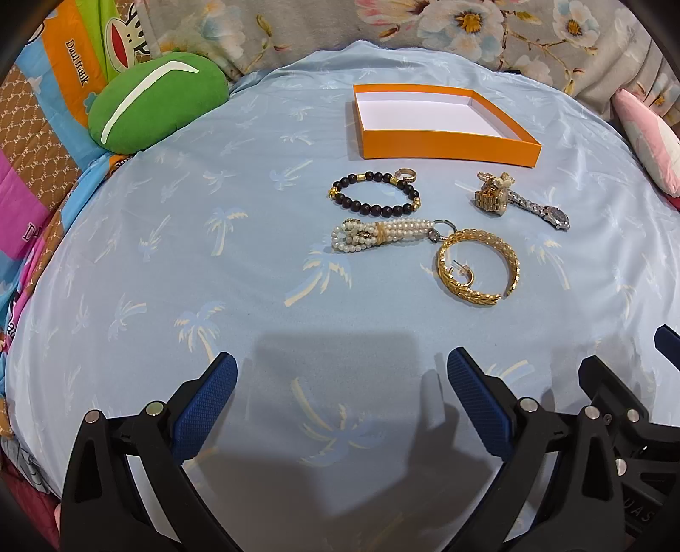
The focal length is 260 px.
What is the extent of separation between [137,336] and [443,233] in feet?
0.784

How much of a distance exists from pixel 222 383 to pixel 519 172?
1.035ft

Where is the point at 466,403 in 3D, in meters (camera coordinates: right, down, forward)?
(0.051, 0.052, 0.088)

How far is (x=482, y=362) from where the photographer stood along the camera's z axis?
4.73 inches

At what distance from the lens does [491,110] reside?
28.1 centimetres

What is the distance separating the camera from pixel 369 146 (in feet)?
0.737

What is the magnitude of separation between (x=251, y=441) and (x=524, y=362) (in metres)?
0.154

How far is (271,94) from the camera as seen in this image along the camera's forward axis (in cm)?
40.8

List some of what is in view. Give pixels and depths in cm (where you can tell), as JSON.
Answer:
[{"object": "bead bracelet", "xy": [374, 193]}, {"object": "pearl bracelet", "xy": [382, 236]}, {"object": "small earring", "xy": [460, 271], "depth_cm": 15.5}, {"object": "green cushion", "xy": [157, 101], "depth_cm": 36.1}, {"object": "blue sheet", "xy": [169, 263], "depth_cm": 18.6}, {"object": "small ring", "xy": [405, 174]}]

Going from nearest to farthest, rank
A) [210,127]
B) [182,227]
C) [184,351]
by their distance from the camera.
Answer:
[184,351], [182,227], [210,127]

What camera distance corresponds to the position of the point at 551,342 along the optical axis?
0.118m

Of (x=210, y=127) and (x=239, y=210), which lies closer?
(x=239, y=210)

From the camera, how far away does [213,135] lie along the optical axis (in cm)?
34.1

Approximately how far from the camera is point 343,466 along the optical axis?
0.099 m

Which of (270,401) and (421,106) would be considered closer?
(270,401)

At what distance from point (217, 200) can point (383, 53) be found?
18.82 inches

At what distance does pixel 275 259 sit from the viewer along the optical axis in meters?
0.176

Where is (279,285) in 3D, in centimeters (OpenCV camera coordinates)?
(-3.8, 0.6, 16.3)
